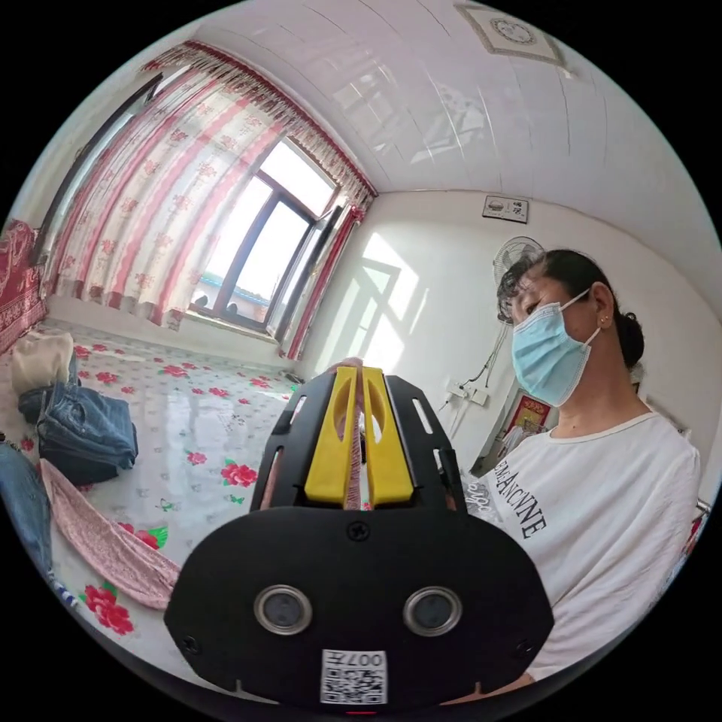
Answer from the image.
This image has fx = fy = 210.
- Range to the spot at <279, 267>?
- 2.29 meters
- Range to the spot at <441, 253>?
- 1.79 meters
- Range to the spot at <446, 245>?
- 1.76 meters
